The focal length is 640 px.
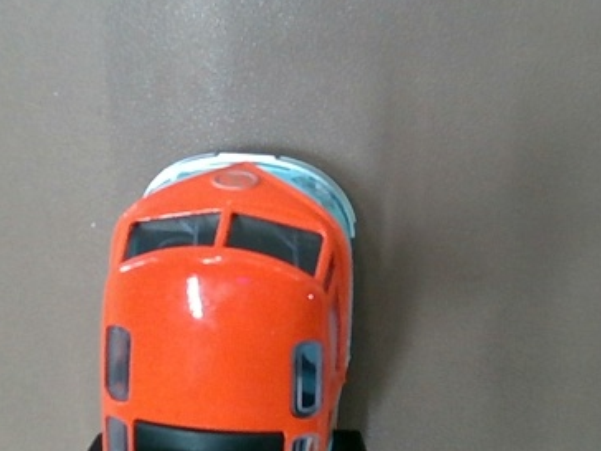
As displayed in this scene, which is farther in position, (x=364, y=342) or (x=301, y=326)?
(x=364, y=342)

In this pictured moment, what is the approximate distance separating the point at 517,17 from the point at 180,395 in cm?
10.8

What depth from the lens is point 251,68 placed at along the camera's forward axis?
15.2 centimetres

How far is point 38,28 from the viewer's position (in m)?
0.155

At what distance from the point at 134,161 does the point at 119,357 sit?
0.057 metres

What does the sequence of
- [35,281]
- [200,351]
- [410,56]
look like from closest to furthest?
[200,351] → [410,56] → [35,281]

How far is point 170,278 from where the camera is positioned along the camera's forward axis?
11.7 cm

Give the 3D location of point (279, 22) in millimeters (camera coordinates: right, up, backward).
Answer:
(-5, 47, -149)

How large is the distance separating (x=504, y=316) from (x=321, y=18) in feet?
0.275

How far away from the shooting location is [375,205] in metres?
0.156

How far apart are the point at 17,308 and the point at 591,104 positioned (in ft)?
0.506

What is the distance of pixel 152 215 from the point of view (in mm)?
125

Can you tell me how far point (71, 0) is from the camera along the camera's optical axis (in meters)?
0.153

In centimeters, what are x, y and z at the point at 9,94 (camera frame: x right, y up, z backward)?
(-7.5, 3.3, -15.9)

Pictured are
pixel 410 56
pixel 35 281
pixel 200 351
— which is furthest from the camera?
pixel 35 281

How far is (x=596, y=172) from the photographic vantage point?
0.149m

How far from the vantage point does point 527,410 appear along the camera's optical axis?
0.164 m

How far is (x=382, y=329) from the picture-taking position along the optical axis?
16.3 centimetres

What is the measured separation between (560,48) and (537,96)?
1.1 centimetres

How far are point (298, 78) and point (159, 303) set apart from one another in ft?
0.213

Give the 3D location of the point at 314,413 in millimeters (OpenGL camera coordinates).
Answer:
(3, -36, -122)
